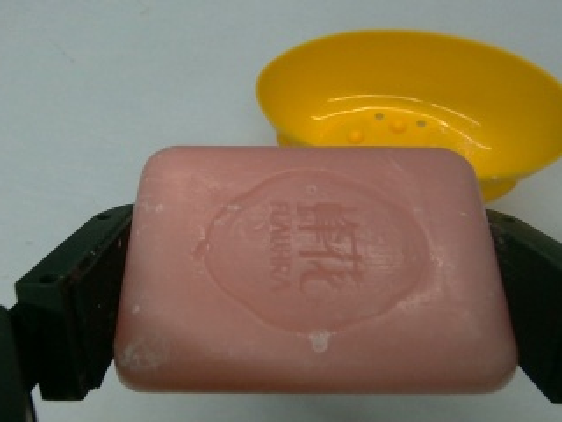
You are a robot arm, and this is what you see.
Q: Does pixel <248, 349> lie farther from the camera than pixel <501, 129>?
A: nope
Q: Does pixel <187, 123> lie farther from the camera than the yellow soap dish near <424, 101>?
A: yep
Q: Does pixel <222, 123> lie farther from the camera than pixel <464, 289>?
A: yep
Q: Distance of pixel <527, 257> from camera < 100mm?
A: yep
